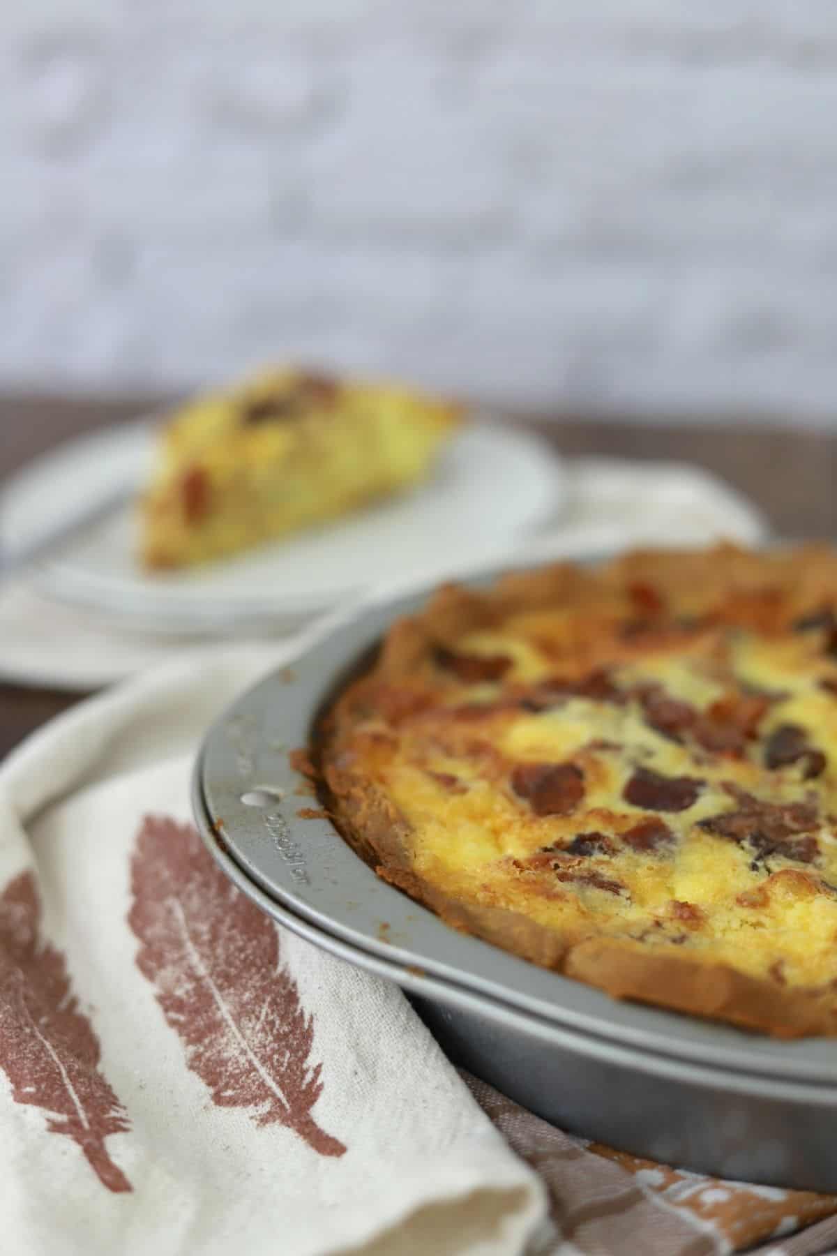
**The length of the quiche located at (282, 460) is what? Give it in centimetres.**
About 11.3 cm.

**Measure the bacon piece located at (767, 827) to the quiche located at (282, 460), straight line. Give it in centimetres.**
roughly 33.1 cm

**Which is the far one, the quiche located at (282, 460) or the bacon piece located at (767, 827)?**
It would be the quiche.

